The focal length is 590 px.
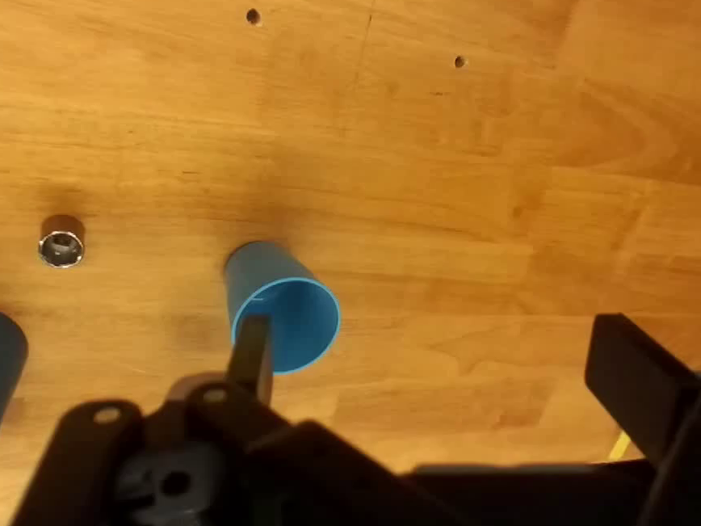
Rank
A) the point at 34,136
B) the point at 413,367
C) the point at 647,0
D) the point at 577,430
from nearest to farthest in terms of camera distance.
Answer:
1. the point at 34,136
2. the point at 647,0
3. the point at 413,367
4. the point at 577,430

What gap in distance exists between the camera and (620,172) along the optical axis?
0.55 meters

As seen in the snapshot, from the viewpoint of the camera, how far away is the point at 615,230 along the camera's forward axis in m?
0.58

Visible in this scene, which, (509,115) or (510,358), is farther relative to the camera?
(510,358)

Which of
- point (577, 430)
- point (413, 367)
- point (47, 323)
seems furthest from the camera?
point (577, 430)

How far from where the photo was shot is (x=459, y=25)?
1.417 feet

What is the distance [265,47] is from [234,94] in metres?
0.04

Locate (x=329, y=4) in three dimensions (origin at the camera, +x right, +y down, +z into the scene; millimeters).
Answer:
(-14, -171, 394)

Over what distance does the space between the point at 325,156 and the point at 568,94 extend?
8.28 inches

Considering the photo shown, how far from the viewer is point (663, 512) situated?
0.251 ft

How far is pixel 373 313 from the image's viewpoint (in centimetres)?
52.4

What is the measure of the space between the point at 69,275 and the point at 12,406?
0.400 ft

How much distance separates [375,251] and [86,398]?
26.0cm

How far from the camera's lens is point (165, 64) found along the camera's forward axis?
1.227ft

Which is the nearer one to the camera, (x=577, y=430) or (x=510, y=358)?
(x=510, y=358)

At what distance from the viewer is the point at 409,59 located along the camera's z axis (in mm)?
429

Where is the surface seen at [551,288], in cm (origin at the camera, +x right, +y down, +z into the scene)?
(19.5, 2.5, 58.6)

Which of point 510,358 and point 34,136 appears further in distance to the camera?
point 510,358

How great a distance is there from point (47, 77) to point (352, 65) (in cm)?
19.7

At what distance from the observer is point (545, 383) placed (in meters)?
0.65

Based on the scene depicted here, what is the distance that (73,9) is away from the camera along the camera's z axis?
1.126ft

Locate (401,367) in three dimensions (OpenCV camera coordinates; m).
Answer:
(0.049, 0.100, 0.566)

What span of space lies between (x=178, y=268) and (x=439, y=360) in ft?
0.90
